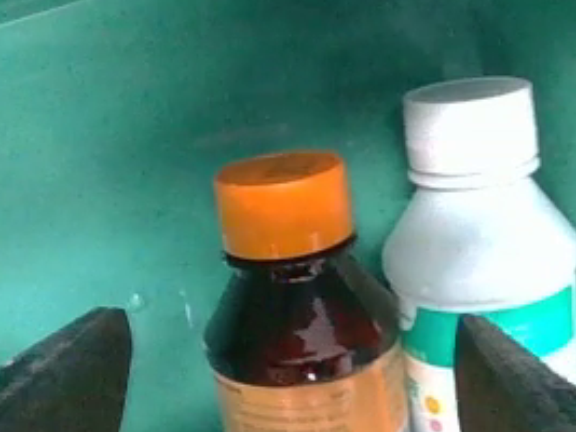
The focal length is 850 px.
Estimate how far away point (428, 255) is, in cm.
18.8
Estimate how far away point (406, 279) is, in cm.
19.2
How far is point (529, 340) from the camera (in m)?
0.186
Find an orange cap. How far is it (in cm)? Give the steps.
Position in the image: (285, 204)
Endpoints: (220, 216), (348, 195)
Apparent span = √((348 − 220)² + (216 − 195)²) = 130 px
Actual span ≈ 2.7 cm
Distance from the camera = focal length × actual span ÷ apparent span = 850 × 2.7 ÷ 130 = 17.7 cm
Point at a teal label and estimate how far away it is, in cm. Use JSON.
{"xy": [544, 325], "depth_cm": 18.6}
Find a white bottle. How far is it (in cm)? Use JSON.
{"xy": [482, 243], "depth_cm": 18.3}
